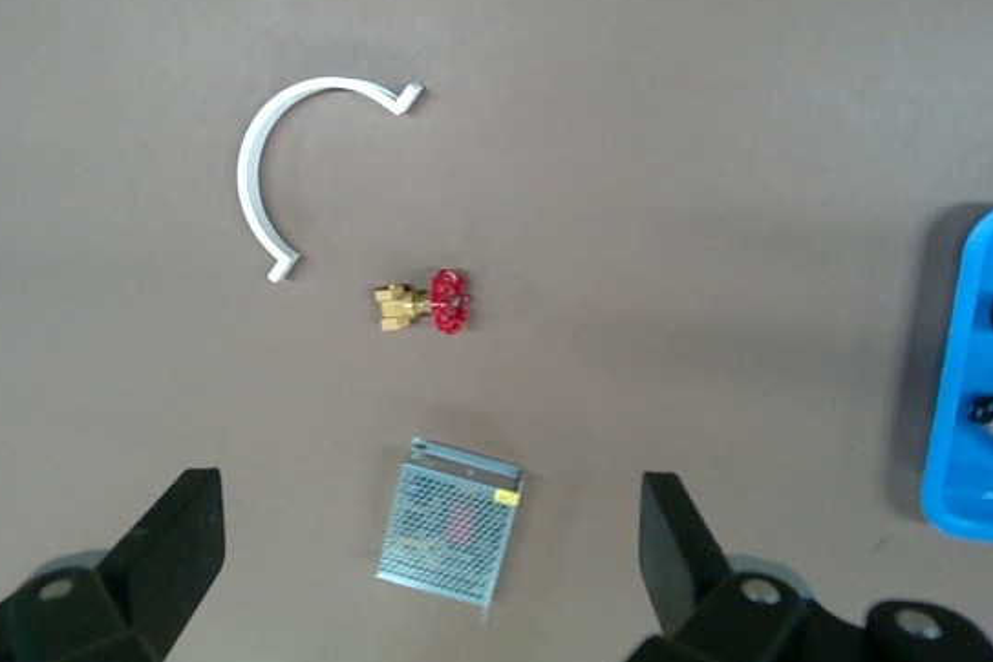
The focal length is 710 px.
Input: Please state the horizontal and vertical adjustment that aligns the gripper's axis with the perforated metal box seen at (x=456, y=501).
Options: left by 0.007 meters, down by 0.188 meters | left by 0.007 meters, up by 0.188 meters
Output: left by 0.007 meters, down by 0.188 meters
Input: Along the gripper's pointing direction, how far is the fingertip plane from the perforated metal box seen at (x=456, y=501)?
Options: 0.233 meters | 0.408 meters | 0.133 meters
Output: 0.408 meters
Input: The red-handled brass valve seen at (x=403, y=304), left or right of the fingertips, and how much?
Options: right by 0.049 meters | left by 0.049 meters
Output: left by 0.049 meters
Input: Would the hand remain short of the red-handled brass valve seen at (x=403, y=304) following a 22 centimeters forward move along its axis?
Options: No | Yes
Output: Yes
